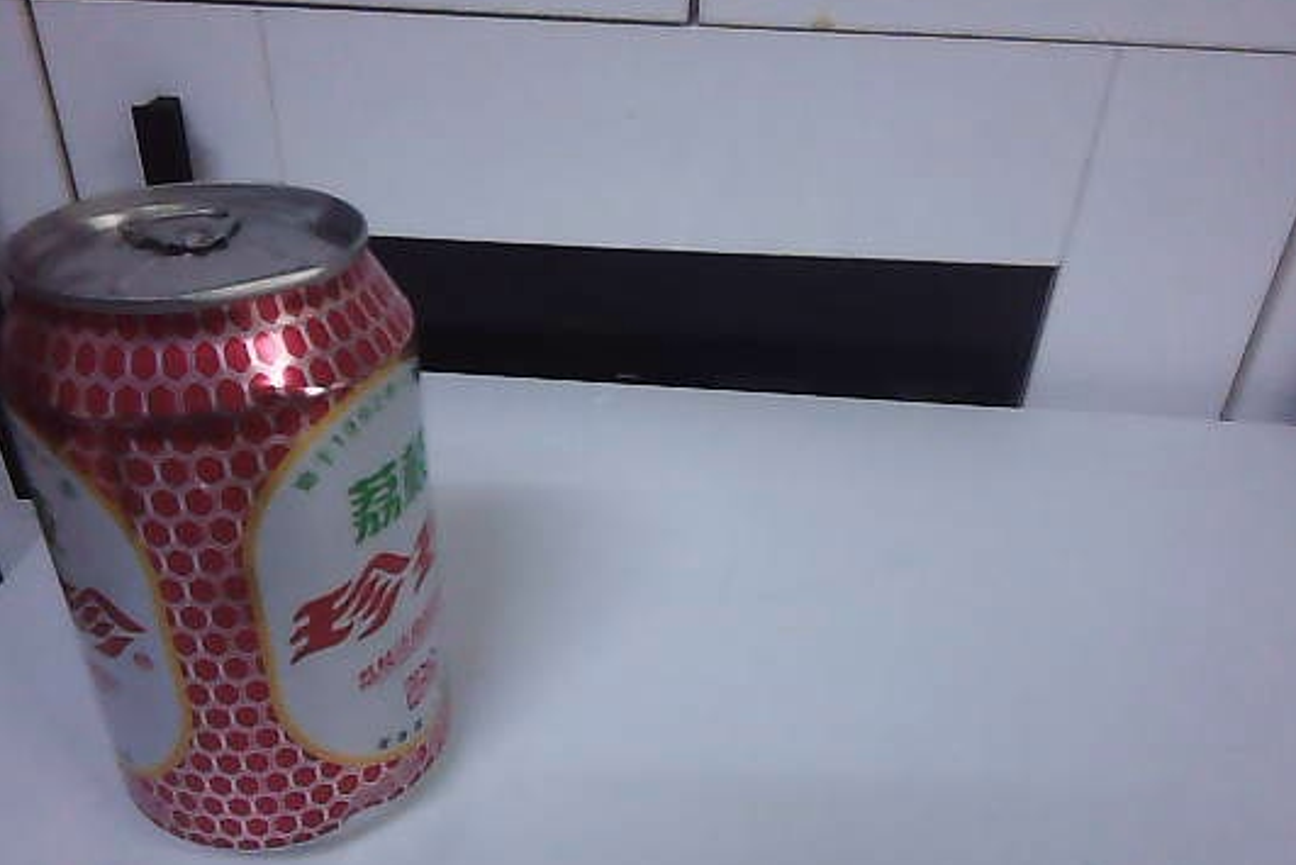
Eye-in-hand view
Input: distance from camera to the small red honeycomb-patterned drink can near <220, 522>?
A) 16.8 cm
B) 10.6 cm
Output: A) 16.8 cm
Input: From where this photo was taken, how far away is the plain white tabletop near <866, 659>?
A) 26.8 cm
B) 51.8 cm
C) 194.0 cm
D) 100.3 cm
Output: A) 26.8 cm
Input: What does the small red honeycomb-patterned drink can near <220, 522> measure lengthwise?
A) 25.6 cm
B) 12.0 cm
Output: B) 12.0 cm
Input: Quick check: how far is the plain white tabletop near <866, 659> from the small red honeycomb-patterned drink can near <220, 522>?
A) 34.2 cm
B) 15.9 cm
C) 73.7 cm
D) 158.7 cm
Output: B) 15.9 cm
